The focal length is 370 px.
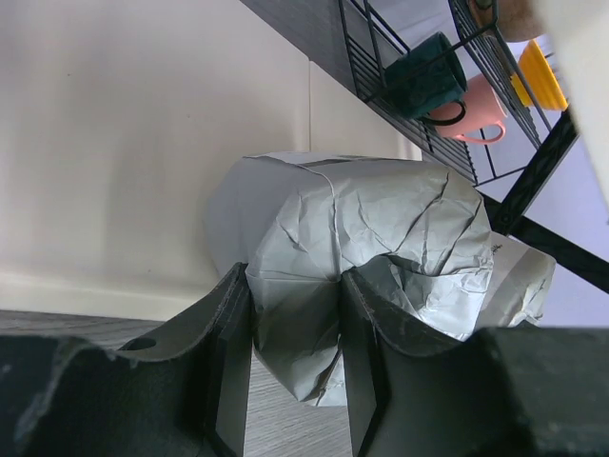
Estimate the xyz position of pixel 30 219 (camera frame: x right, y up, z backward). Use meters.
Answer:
(-0.115, 0.005, -0.155)

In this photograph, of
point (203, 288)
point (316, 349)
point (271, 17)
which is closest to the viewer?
point (316, 349)

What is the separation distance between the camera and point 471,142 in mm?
778

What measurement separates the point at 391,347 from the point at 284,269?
2.43 inches

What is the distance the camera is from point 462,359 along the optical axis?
0.041 m

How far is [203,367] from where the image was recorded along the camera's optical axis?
7.1cm

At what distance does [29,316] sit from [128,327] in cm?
4.6

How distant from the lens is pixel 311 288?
0.130 m

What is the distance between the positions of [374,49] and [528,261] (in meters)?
0.387

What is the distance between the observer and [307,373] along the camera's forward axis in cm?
13.4

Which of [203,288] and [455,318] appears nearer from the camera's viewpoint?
[455,318]

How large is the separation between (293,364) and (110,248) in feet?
0.348

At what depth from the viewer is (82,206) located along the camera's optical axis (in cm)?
17.2

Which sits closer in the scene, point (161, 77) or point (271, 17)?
point (161, 77)

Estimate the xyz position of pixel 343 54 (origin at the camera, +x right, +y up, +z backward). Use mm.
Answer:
(47, 215, -455)

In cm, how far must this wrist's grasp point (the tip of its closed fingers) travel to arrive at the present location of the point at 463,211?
7.3

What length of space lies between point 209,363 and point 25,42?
18.5 cm

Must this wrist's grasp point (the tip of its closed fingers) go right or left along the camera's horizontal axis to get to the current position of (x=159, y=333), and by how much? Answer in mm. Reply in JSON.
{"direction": "left", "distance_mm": 29}

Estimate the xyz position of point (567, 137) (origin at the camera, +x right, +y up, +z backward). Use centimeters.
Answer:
(28.1, 10.0, -39.6)

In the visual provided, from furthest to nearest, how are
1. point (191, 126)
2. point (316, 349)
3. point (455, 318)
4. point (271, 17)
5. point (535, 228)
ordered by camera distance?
point (535, 228) → point (271, 17) → point (191, 126) → point (455, 318) → point (316, 349)

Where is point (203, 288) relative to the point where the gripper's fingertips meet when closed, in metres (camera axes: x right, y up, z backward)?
(-0.054, -0.015, -0.061)

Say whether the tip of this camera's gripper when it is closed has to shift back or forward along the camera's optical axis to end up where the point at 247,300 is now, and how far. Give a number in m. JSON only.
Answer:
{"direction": "back", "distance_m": 0.026}

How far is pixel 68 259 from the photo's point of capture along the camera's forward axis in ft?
0.531

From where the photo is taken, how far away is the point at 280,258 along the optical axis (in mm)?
126

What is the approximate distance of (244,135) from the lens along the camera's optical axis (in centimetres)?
26.6

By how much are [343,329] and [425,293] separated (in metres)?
0.043

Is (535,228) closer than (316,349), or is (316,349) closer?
(316,349)
